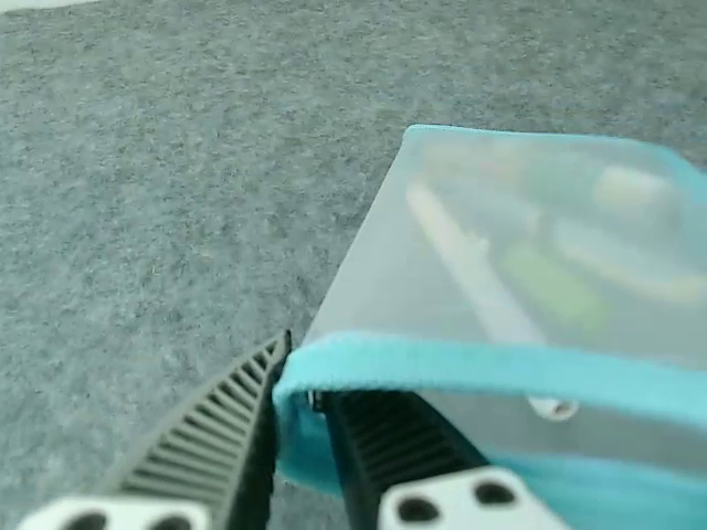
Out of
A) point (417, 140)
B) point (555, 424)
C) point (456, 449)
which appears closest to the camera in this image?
point (456, 449)

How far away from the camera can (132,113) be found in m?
0.268

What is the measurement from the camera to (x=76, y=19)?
0.299 meters

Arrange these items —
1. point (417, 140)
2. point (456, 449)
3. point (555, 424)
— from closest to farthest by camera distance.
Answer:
point (456, 449) < point (555, 424) < point (417, 140)

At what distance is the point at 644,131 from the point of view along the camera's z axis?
0.246 metres

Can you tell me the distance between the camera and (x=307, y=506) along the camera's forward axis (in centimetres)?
18.6

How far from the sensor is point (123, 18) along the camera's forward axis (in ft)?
0.976

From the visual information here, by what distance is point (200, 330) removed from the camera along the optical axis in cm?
21.6

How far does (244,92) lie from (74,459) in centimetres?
19.3

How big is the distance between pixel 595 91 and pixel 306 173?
156 mm

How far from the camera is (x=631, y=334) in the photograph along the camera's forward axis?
0.679 ft

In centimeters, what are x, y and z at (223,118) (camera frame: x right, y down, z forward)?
(-6.8, -8.0, 26.3)

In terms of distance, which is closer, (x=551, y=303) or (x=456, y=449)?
(x=456, y=449)

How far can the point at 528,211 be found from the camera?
0.749 ft

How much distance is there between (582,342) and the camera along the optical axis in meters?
0.200

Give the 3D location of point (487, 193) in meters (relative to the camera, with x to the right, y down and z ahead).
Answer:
(0.063, -0.036, 0.233)

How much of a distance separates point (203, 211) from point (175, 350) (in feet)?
0.224

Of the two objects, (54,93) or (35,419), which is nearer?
(35,419)

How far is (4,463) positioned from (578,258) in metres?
0.252

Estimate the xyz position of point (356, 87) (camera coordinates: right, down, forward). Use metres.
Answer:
(0.002, -0.098, 0.267)

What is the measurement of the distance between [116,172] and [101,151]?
0.017 m

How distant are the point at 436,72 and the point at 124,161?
170 millimetres

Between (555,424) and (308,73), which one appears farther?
(308,73)
